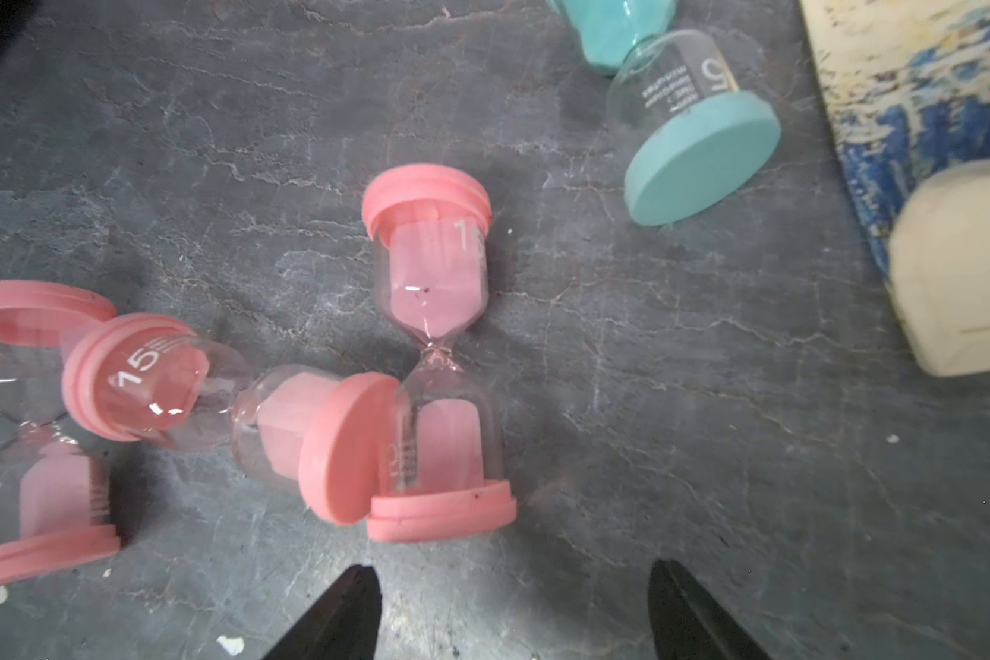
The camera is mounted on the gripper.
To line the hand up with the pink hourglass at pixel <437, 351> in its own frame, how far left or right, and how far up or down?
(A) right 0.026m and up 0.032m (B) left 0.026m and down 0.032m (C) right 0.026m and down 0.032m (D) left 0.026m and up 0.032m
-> D
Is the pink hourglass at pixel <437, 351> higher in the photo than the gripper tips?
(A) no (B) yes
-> B
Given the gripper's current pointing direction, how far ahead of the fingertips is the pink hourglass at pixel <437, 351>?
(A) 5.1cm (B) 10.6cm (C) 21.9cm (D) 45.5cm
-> A
